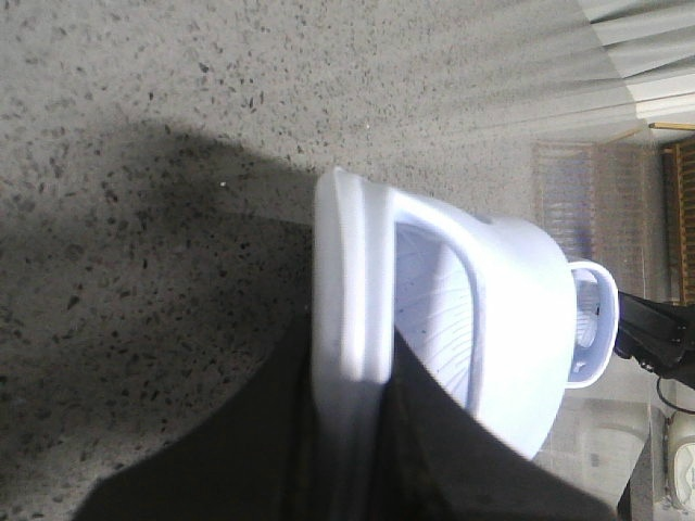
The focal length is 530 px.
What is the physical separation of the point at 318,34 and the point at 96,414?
160 mm

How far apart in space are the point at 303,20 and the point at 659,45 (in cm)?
76.7

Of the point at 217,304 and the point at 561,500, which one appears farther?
the point at 217,304

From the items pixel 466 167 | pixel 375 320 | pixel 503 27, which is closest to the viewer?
pixel 375 320

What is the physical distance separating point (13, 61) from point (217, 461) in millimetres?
109

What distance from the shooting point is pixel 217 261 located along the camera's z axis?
0.554 ft

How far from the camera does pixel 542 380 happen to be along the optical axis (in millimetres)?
190

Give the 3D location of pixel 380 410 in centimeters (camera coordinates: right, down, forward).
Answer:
(0.6, 3.1, 9.5)

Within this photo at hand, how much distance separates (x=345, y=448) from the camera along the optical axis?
9.6cm

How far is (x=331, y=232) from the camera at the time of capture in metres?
0.109

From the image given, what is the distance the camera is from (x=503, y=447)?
0.072m

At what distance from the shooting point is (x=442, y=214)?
150mm

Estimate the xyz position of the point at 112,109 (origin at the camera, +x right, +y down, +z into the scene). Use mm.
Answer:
(-63, -34, 143)

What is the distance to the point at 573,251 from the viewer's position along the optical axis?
574 millimetres

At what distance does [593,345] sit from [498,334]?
314mm

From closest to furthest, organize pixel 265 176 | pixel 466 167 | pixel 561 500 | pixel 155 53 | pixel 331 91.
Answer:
1. pixel 561 500
2. pixel 155 53
3. pixel 265 176
4. pixel 331 91
5. pixel 466 167

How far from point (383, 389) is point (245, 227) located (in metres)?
0.098

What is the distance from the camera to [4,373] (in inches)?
4.67

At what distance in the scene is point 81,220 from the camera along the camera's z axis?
13.5 centimetres

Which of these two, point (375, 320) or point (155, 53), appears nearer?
point (375, 320)

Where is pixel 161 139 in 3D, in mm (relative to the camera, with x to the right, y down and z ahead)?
(-54, -28, 154)

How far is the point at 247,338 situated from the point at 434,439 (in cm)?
11.4

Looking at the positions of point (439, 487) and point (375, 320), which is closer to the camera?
point (439, 487)
